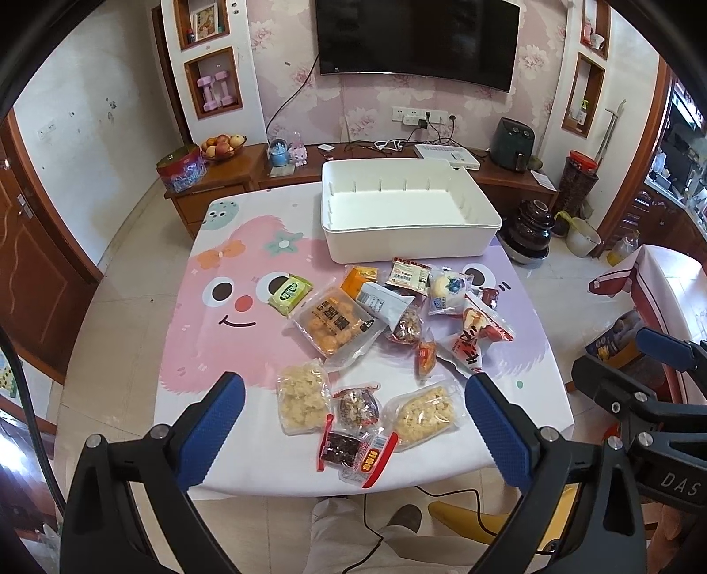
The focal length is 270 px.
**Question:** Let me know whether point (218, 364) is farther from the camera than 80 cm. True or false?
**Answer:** false

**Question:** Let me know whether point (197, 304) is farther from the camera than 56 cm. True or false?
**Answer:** false

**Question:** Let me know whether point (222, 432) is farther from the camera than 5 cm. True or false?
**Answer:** true

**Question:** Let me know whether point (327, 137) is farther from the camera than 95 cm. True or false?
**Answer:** true

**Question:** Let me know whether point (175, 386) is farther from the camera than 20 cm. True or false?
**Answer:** true

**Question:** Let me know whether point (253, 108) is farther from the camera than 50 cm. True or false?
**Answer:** true

